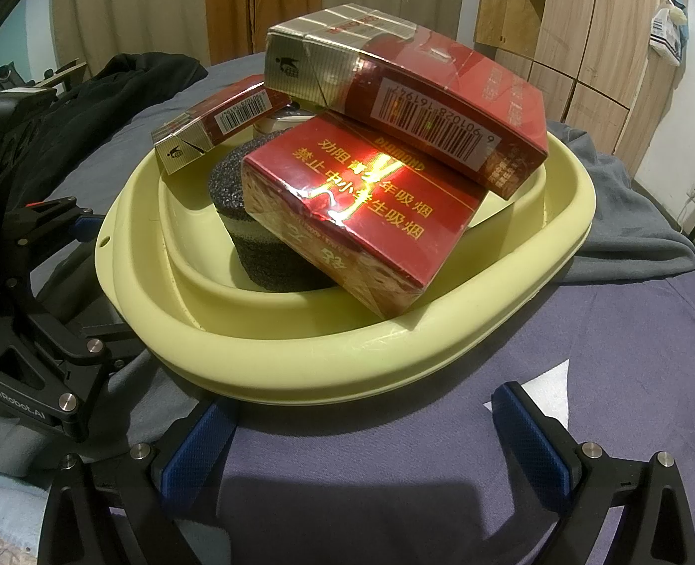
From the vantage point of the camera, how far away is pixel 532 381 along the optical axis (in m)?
0.127

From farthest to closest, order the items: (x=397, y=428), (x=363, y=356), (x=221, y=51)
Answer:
(x=221, y=51) > (x=397, y=428) > (x=363, y=356)

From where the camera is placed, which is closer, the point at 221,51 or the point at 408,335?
the point at 408,335

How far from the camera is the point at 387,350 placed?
0.277 ft

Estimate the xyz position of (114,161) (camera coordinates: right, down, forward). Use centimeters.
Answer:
(-32.6, -16.8, 31.3)

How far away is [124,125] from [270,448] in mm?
601

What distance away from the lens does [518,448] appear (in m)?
0.087

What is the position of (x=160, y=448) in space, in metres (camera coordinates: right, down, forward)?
(-0.055, 0.047, 0.067)

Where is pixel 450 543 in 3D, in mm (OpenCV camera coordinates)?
(37, 98, 80)

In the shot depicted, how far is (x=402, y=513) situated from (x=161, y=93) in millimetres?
679

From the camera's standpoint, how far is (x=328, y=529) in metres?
0.088

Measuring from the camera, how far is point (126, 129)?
15.28 inches

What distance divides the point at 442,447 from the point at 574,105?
1885 mm

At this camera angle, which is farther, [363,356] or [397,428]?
[397,428]

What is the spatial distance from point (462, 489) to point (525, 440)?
0.113 ft

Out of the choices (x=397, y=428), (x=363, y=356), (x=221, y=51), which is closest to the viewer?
(x=363, y=356)

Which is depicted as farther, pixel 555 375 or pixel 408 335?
pixel 555 375

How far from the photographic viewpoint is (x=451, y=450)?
0.353ft

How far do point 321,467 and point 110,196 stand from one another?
330mm

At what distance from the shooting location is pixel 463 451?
0.349 feet

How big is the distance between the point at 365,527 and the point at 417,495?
24 millimetres

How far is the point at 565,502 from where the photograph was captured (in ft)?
0.175

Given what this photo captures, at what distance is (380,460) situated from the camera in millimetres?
107
